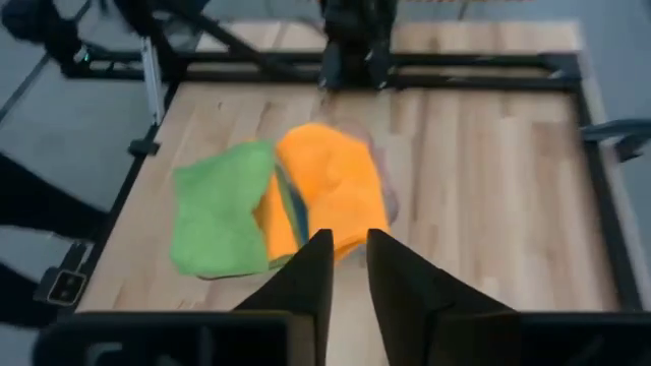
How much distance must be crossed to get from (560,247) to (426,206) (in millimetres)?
183

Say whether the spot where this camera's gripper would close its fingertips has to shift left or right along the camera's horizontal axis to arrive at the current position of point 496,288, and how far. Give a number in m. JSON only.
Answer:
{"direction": "right", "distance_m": 0.217}

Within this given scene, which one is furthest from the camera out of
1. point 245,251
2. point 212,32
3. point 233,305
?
point 212,32

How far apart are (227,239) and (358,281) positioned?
19.2 cm

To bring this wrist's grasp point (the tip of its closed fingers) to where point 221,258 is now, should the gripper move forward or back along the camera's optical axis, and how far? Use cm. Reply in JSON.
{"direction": "forward", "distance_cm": 24.9}

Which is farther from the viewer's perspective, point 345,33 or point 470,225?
point 345,33

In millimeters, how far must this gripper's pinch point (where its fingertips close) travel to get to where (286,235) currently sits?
298

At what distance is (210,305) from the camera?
462 mm

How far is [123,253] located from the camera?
0.516 metres

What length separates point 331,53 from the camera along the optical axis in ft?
1.908

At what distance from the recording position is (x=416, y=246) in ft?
1.534

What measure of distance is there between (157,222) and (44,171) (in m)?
1.682

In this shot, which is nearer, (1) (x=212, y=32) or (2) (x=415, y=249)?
(2) (x=415, y=249)

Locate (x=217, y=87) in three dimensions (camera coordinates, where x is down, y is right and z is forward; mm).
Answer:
(-195, -212, 661)

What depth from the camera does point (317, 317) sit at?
0.060 meters

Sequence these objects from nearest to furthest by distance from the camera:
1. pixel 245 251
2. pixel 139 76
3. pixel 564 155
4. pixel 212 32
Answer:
pixel 245 251 < pixel 564 155 < pixel 212 32 < pixel 139 76

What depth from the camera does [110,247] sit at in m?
0.524

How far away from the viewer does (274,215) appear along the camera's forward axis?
1.313ft

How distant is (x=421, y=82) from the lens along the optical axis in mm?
596

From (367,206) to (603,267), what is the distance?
33.0 cm

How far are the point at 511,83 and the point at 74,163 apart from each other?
1.983 meters

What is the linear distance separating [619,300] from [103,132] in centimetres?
212.3

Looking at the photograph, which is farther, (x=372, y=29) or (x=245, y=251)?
(x=372, y=29)

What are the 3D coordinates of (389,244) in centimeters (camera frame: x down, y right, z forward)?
(1.6, 1.8, 9.2)

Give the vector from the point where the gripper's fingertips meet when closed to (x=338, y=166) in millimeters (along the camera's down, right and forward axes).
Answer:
(-42, 8, 296)

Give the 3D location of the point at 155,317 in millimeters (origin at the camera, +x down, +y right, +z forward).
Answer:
(14, -18, 35)

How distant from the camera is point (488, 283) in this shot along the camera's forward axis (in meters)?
0.434
